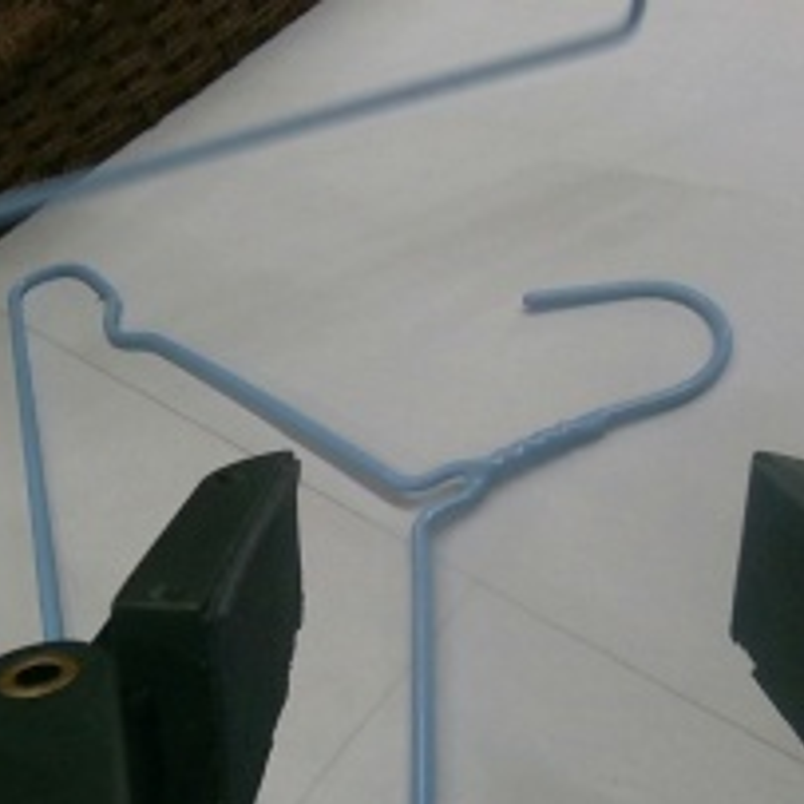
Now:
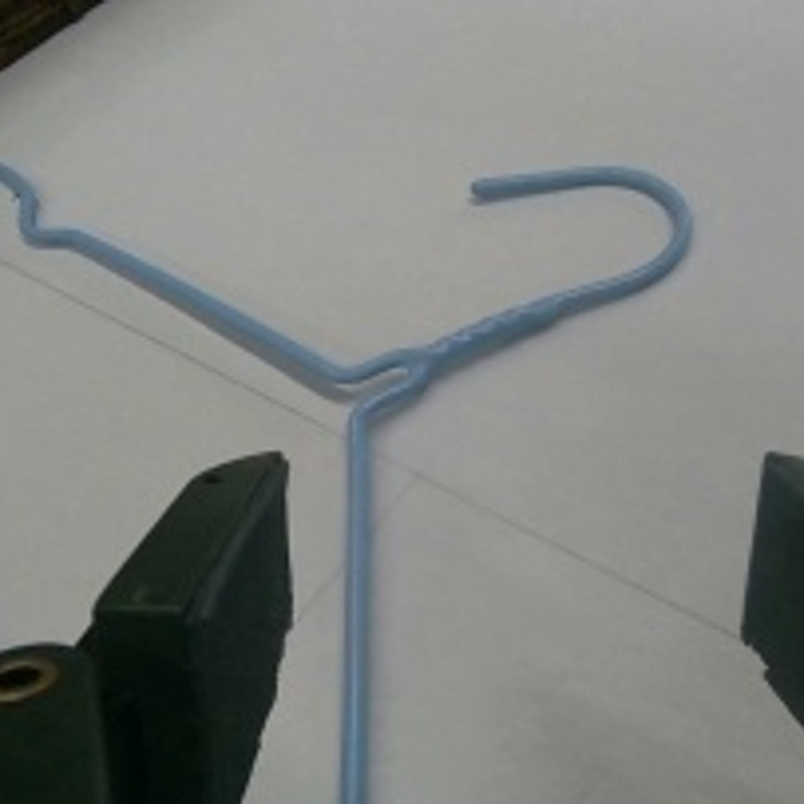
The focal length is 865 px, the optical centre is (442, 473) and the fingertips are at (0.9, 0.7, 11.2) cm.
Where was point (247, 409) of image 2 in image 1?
[318, 513]
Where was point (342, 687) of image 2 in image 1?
[409, 784]
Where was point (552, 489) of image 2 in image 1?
[602, 598]
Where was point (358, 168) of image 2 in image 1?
[418, 279]
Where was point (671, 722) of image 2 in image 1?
out of view
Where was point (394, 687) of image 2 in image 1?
[456, 786]
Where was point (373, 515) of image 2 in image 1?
[436, 620]
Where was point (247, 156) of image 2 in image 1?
[314, 265]
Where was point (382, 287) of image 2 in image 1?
[441, 396]
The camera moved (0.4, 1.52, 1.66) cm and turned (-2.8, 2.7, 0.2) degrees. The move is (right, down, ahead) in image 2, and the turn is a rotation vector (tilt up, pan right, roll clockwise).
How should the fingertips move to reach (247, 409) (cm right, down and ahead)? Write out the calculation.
Match in image 1: (318, 513)
Lens distortion: small
Corrected for the turn = (318, 513) rotated by (2.8, -2.7, -0.2) degrees = (276, 471)
Disparity in y = 471 − 409 = 62 px
Pixels from centre = 471 − 473 = -2 px
Depth = (focal length × move down − pixels from centre × move ahead) ÷ disparity = (865 × 1.52 − (-2) × 1.66) ÷ 62 = (1314.8 − (-3.32)) ÷ 62 = 1318.12 ÷ 62 = 21.3 cm
Right of the camera = (x − centre x) × depth ÷ focal length = (247 − 442) × 21.3 ÷ 865 = -4.8 cm
Down from the camera = (y − centre y) × depth ÷ focal length = (409 − 473) × 21.3 ÷ 865 = -1.6 cm
Offset = (right, down, depth) − fingertips = (-4.8, -1.6, 21.3) − (0.9, 0.7, 11.2) = (-5.7, -2.3, 10.1) cm
Would the fingertips close on that exact spot? no
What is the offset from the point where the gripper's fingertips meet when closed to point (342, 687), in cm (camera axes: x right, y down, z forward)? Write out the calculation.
Match in image 1: (409, 784)
Lens distortion: small
Corrected for the turn = (409, 784) rotated by (2.8, -2.7, -0.2) degrees = (370, 738)
Disparity in y = 738 − 687 = 51 px
Pixels from centre = 738 − 473 = 265 px
Depth = (focal length × move down − pixels from centre × move ahead) ÷ disparity = (865 × 1.52 − 265 × 1.66) ÷ 51 = (1314.8 − 439.9) ÷ 51 = 874.9 ÷ 51 = 17.2 cm
Right of the camera = (x − centre x) × depth ÷ focal length = (342 − 442) × 17.2 ÷ 865 = -2.0 cm
Down from the camera = (y − centre y) × depth ÷ focal length = (687 − 473) × 17.2 ÷ 865 = 4.3 cm
Offset = (right, down, depth) − fingertips = (-2.0, 4.3, 17.2) − (0.9, 0.7, 11.2) = (-2.9, 3.6, 6.0) cm
Would the fingertips close on that exact spot? no
